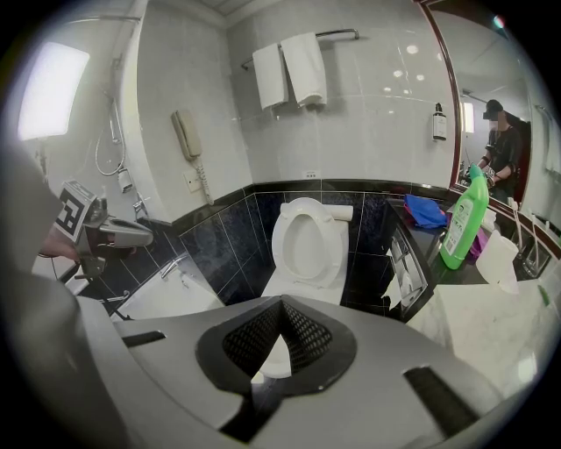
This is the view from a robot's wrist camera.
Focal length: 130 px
> Estimate, in the real 3D scene, the distance from pixel (260, 224) to the seat at (307, 241).
approximately 0.489 m
> What's the depth of pixel (167, 188) in this frame?
approximately 0.412 m
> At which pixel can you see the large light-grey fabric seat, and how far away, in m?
not visible
